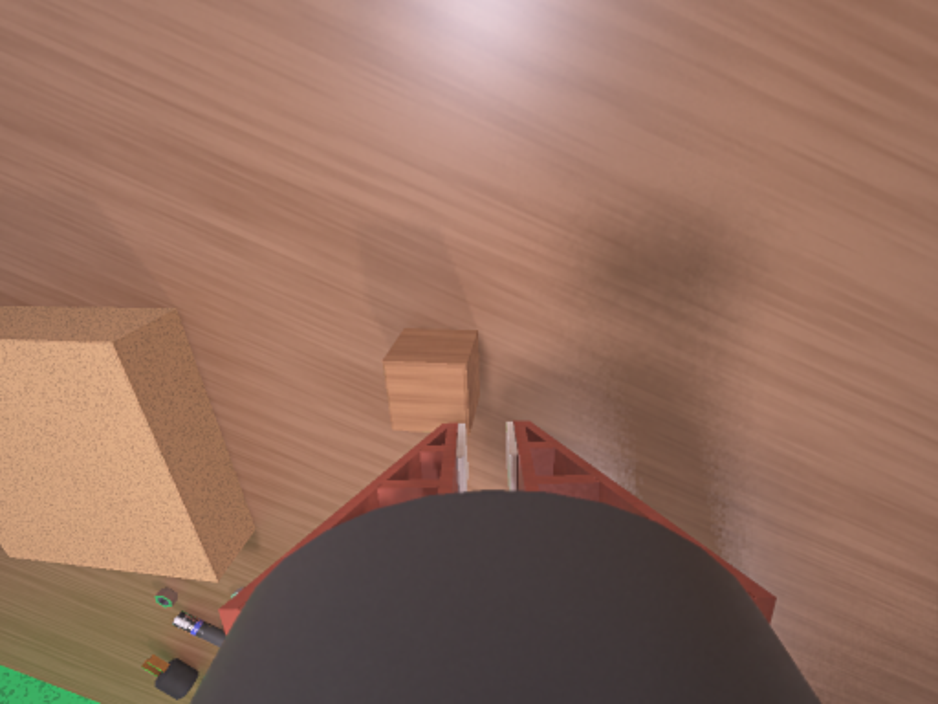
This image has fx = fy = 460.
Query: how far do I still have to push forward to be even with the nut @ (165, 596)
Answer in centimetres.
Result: 13.4 centimetres
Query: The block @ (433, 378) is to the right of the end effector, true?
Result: no
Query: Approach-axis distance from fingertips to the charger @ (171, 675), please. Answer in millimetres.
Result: 140 millimetres
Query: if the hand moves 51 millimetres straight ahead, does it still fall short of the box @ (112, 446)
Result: yes
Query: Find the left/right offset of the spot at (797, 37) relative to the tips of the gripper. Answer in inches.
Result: 3.8 inches right
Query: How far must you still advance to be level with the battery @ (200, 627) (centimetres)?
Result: 13.5 centimetres
